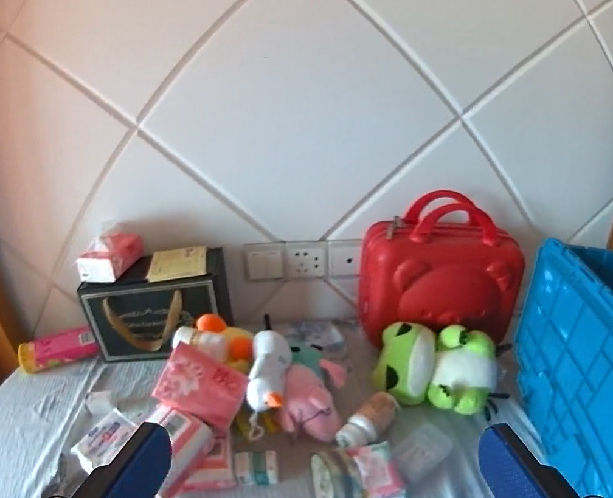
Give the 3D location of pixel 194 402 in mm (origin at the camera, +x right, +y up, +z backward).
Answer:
(-152, -198, -454)

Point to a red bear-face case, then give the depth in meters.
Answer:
[440, 278], 0.599 meters

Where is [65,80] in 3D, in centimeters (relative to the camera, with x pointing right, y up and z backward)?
(-46.3, 35.1, -57.1)

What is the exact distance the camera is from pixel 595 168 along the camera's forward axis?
2.246ft

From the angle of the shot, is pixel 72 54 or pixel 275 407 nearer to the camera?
pixel 275 407

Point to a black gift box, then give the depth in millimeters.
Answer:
[157, 302], 636 millimeters

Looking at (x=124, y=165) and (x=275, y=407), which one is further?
(x=124, y=165)

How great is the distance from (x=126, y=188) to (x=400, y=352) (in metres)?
0.593

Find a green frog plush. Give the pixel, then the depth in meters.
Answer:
(431, 366), 0.558 meters

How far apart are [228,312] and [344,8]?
2.068ft

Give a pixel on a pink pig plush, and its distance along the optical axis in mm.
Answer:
(309, 406), 492 mm

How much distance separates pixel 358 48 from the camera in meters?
0.595

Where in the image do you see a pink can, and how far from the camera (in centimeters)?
(57, 348), 65.4 centimeters

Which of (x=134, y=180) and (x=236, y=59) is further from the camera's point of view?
(x=134, y=180)

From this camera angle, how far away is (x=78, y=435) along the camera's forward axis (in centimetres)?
50.8

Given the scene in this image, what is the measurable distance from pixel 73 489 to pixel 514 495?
2.003ft

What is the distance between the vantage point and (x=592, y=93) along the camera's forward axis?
608 millimetres

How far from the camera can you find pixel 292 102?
24.98 inches

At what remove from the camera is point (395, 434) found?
0.519 metres

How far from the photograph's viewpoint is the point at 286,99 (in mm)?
631

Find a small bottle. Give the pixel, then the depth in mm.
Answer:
(367, 418), 501 mm

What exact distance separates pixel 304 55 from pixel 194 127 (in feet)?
0.755

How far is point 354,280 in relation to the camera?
78.4 cm
